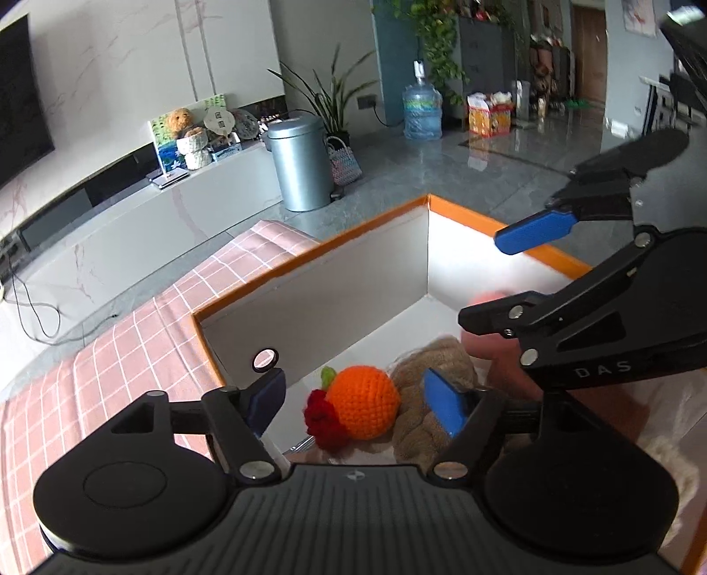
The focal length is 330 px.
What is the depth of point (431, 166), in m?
1.623
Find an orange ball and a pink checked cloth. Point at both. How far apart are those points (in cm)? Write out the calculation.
Orange ball: at (364, 398), depth ≈ 15.5 cm
Pink checked cloth: at (153, 350), depth ≈ 29.5 cm
Difference across the image ≈ 21.5 cm
Depth difference = 29.5 - 15.5 = 14.0 cm
Straight-line distance = √(difference across the image² + depth difference²) = √(21.5² + 14.0²) = 25.7 cm
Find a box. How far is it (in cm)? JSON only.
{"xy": [389, 286], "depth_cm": 27.0}
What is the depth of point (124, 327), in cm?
33.1
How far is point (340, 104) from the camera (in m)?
1.511
